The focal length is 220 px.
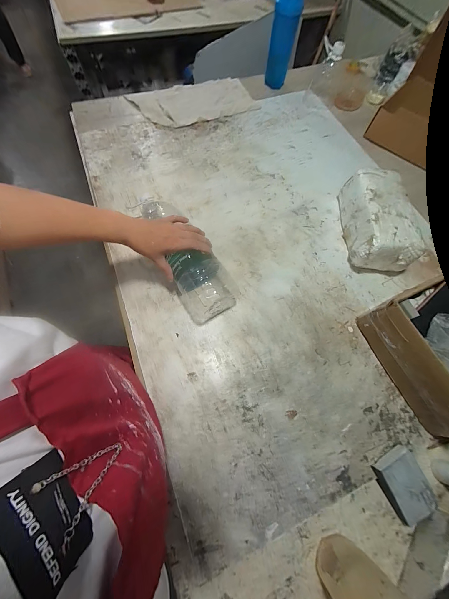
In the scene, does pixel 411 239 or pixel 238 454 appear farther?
pixel 411 239

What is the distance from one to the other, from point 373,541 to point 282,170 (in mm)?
857

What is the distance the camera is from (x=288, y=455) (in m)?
0.407

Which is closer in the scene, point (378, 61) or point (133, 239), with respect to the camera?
point (133, 239)

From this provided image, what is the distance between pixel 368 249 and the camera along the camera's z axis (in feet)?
1.599

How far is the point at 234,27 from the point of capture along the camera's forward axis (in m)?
1.032

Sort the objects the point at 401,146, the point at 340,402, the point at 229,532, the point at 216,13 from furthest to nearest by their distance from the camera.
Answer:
the point at 216,13 → the point at 401,146 → the point at 340,402 → the point at 229,532

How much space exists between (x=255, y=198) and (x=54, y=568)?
0.688m

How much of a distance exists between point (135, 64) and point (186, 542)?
2.194 metres

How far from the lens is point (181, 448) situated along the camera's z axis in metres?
0.396

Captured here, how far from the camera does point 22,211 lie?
10.89 inches

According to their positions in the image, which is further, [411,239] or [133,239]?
[411,239]

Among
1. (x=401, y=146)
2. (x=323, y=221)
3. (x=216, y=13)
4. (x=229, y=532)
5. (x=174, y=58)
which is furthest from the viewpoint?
(x=174, y=58)

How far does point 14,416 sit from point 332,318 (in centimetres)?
52.8

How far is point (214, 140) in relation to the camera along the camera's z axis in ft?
2.323

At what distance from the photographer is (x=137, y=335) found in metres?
0.464

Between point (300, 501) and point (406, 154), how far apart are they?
96.8 cm

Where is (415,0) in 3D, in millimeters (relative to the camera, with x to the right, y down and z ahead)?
(746, -1167, 879)

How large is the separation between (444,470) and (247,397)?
37.3 cm

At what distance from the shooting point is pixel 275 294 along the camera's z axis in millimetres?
522

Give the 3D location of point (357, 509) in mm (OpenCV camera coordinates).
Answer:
(236, 372, 399)

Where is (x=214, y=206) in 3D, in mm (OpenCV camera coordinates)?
(-28, -251, 610)

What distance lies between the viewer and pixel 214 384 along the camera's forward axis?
0.440 meters
